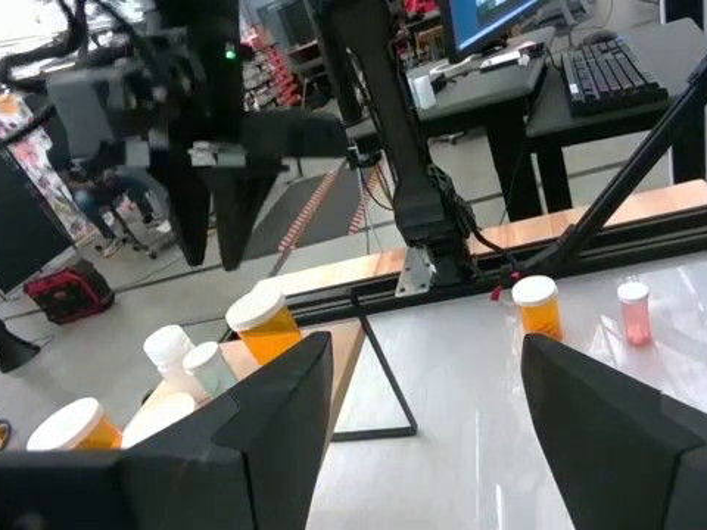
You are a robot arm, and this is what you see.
When you look at this photo, can you tell me which of the two, point <293, 208> or point <351, 393>, is positioned farther away from the camera that took it?
point <293, 208>

Which has the lower depth value, point <39, 221> or point <134, 395>?
point <134, 395>

Find the real distance, not the image one, between point <47, 379> and point <84, 311>.
about 74cm

How far away does point <84, 311> sit from the point where this was shot?
about 361cm

Is it the case that point <47, 379> is closer to the camera than point <545, 365>? True or false?
false

